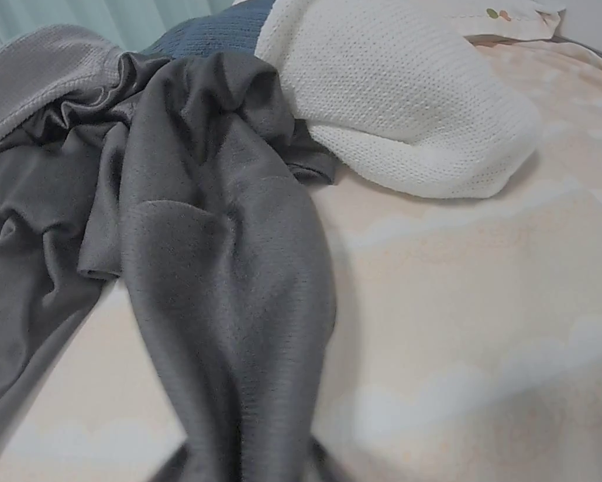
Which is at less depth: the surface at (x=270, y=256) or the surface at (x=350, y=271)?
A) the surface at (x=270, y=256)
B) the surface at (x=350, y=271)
A) the surface at (x=270, y=256)
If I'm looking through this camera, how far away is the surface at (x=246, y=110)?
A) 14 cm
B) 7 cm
A) 14 cm
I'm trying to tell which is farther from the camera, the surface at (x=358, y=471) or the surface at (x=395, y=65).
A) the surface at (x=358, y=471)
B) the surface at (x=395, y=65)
B) the surface at (x=395, y=65)
